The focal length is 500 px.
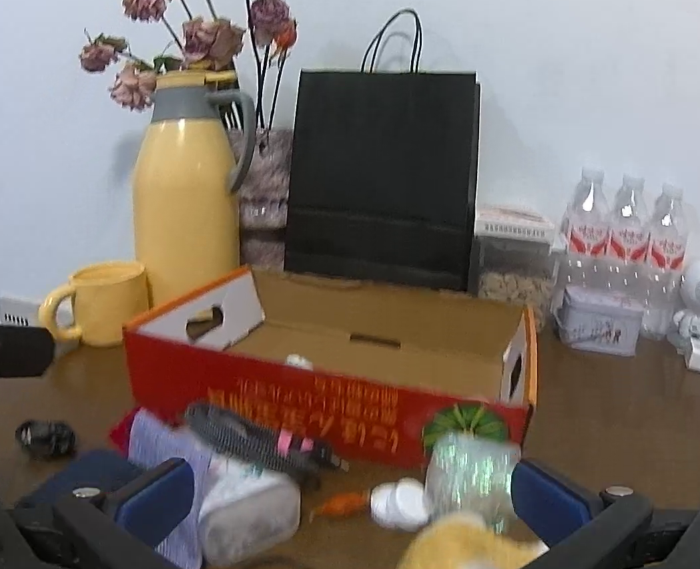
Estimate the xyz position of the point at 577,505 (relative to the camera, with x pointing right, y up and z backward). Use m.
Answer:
(0.049, -0.046, -0.091)

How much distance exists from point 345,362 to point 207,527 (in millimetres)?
294

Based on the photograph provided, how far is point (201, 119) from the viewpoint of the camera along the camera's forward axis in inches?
22.54

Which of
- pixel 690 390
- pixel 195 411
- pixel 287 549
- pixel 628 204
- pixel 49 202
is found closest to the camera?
pixel 287 549

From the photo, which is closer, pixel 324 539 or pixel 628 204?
pixel 324 539

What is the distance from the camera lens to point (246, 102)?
0.556m

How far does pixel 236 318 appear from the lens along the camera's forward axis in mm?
553

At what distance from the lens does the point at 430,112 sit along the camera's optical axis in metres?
0.608

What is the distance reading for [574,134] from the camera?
2.137ft

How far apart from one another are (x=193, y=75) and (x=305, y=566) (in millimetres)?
542

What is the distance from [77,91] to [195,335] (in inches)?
30.81

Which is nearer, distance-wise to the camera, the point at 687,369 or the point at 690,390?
the point at 690,390

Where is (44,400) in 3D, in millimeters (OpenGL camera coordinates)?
(-291, -102, -399)

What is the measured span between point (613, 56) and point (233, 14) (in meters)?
0.618

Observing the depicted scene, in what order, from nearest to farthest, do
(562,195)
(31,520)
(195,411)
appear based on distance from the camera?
(31,520) → (195,411) → (562,195)

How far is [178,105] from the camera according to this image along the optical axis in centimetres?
56.0

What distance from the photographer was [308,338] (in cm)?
56.7

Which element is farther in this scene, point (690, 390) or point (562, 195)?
point (562, 195)

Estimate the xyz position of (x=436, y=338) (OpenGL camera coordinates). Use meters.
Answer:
(0.096, -0.058, -0.542)

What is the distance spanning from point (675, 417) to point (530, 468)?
423 mm

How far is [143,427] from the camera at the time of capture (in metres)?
0.287

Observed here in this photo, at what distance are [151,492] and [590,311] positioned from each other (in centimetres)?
58.8

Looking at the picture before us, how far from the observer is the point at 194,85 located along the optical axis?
1.835 ft
